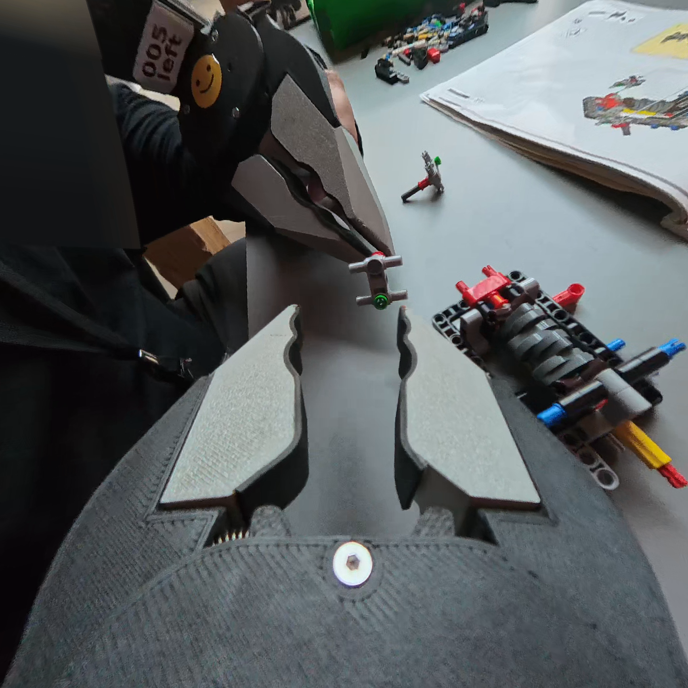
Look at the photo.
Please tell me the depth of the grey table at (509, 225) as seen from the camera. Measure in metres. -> About 0.208 metres from the camera.
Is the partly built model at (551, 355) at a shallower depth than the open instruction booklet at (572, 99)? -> Yep
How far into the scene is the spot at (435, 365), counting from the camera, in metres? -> 0.098 metres or so.
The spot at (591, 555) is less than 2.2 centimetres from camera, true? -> Nope
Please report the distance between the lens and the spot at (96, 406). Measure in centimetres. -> About 21.5 centimetres from the camera.
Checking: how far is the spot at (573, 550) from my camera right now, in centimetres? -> Around 5.5 centimetres.
